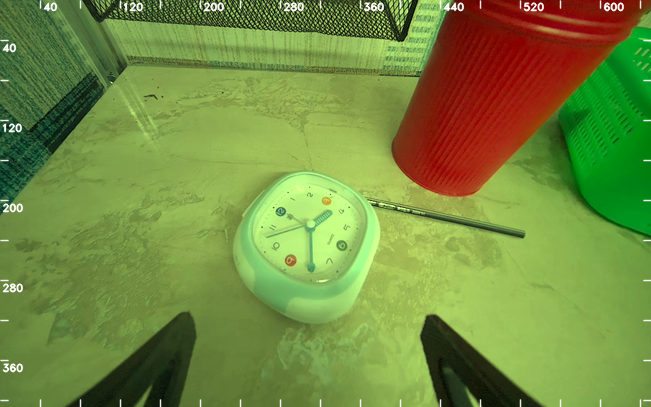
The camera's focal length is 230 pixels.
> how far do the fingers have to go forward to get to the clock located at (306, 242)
Still 5.9 centimetres.
